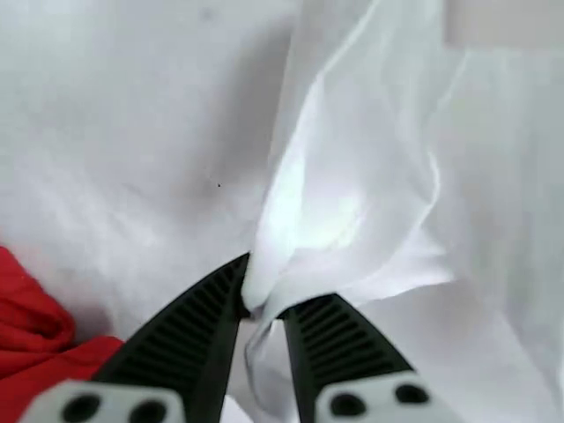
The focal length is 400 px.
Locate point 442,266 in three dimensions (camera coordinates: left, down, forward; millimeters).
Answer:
(-73, 25, 181)

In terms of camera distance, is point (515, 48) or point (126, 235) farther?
point (126, 235)

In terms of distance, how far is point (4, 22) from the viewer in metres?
0.170

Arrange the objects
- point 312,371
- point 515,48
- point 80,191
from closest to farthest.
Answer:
point 312,371 < point 515,48 < point 80,191

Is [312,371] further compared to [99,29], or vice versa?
[99,29]

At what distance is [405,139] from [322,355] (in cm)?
10.5

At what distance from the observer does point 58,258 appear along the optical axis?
0.213 meters

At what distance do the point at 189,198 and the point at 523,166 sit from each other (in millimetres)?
151

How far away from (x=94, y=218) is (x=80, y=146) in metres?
0.037

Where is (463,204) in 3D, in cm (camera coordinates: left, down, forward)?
(-7.9, -0.3, 17.3)

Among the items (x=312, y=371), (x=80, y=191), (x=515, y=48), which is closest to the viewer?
(x=312, y=371)

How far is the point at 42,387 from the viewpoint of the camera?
0.176 m

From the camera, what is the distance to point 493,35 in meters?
0.158

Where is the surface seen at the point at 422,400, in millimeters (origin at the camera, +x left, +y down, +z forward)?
(-26, 35, 75)

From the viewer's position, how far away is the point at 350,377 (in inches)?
3.25

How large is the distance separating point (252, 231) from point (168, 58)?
0.090m

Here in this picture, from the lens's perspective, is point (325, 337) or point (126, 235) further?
point (126, 235)

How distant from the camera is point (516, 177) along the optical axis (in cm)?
16.7

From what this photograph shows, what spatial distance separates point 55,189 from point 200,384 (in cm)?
15.9

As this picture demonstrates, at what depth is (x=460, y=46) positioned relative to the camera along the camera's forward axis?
6.18 inches

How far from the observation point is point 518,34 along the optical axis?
160 mm

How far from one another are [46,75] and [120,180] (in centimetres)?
5.5

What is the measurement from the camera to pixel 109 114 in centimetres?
18.5
